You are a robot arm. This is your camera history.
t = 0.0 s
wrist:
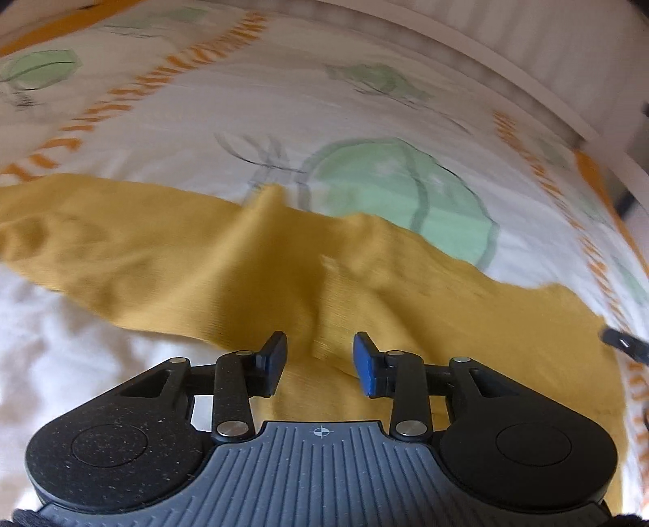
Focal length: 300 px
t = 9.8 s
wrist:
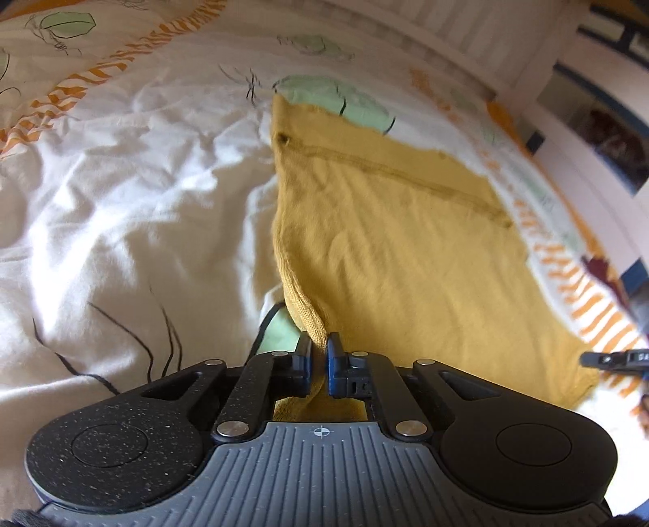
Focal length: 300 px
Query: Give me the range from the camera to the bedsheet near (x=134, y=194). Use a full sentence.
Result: The z-distance from the camera to the bedsheet near (x=134, y=194) is 188 mm.
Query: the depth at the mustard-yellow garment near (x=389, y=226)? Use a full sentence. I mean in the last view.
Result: The image puts the mustard-yellow garment near (x=389, y=226) at a depth of 282 mm.
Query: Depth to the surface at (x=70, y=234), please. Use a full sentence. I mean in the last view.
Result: The image puts the surface at (x=70, y=234) at a depth of 144 mm.
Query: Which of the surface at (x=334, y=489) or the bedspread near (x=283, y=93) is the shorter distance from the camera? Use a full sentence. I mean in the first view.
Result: For the surface at (x=334, y=489) versus the bedspread near (x=283, y=93), closer to the camera is the surface at (x=334, y=489).
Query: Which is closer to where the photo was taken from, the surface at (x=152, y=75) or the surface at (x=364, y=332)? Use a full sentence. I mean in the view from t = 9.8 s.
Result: Of the surface at (x=152, y=75) and the surface at (x=364, y=332), nearest the camera position is the surface at (x=364, y=332).
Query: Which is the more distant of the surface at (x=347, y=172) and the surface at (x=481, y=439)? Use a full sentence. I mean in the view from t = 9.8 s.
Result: Comparing the surface at (x=481, y=439) and the surface at (x=347, y=172), the more distant object is the surface at (x=347, y=172).
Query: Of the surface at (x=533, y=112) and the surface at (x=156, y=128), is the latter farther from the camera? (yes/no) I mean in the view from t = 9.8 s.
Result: no
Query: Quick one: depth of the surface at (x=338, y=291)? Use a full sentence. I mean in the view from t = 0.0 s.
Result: The image puts the surface at (x=338, y=291) at a depth of 201 mm.
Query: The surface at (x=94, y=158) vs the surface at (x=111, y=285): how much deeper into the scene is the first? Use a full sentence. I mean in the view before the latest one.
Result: Compared with the surface at (x=111, y=285), the surface at (x=94, y=158) is farther from the lens by 64 mm.
